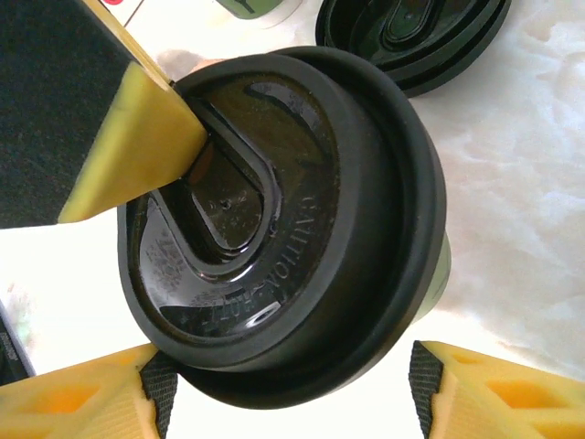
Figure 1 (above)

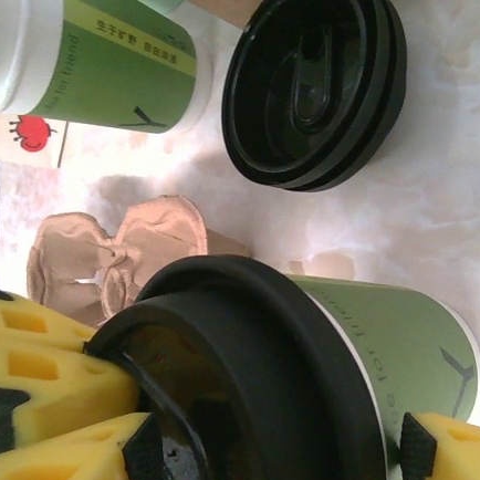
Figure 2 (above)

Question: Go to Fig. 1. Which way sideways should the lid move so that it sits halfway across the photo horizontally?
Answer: left

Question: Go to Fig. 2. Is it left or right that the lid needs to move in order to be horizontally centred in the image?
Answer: left

